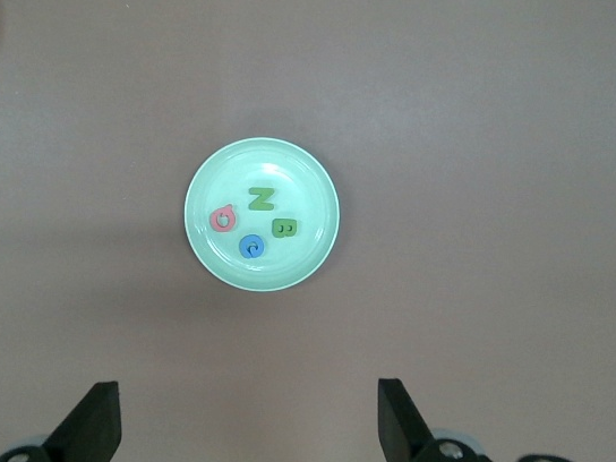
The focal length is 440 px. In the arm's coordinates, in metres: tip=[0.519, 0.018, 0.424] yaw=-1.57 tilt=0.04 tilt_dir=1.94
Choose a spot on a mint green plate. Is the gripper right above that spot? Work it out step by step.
Mint green plate: at (261, 203)
Spot straight below the gripper: (279, 231)
Error right in the image ~ -0.024 m
Error up in the image ~ 0.037 m
Image right, in the arm's axes = (cos(yaw), sin(yaw)) = (cos(-1.57), sin(-1.57)) = (0.001, -1.000)
Image up, in the arm's axes = (-sin(yaw), cos(yaw)) = (1.000, 0.001)
Move = error right * image right + error up * image up = -0.024 * (0.001, -1.000) + 0.037 * (1.000, 0.001) = (0.037, 0.024) m
New position = tip + move = (0.519, 0.018) + (0.037, 0.024) = (0.556, 0.042) m
Distance to move = sqrt(0.037**2 + 0.024**2) = 0.044 m
Lined up (within 0.02 m)? 0.044 >= 0.02, so no
